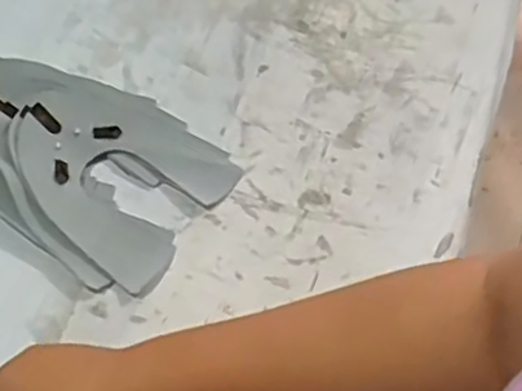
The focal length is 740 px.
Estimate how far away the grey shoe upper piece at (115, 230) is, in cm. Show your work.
Edges: (20, 123), (173, 248)
Physical size ≈ 15.9 cm
Apparent size = √((173 - 20)² + (248 - 123)²) = 198 px
Distance = focal length · physical size / apparent size = 740 · 15.9 / 198 = 59.4 cm
